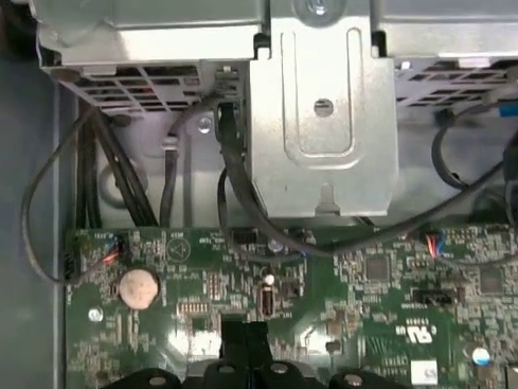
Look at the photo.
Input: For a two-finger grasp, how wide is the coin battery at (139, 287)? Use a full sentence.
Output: Measured across, the coin battery at (139, 287) comes to 2.1 cm.
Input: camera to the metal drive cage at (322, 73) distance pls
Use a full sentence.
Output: As far as I can tell, the metal drive cage at (322, 73) is 13.9 cm from the camera.
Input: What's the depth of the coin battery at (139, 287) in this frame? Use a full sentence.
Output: The scene depth at the coin battery at (139, 287) is 21.3 cm.
